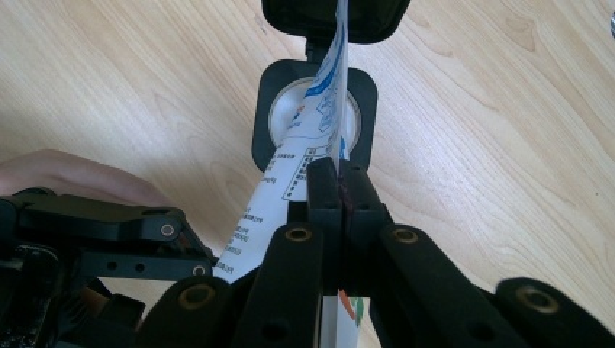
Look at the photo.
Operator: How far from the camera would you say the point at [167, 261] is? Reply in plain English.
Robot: It's roughly 13.0 cm from the lens.
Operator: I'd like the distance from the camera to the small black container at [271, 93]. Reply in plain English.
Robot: The small black container at [271, 93] sits about 19.2 cm away.
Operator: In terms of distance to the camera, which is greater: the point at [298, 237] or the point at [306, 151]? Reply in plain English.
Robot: My answer is the point at [306, 151].
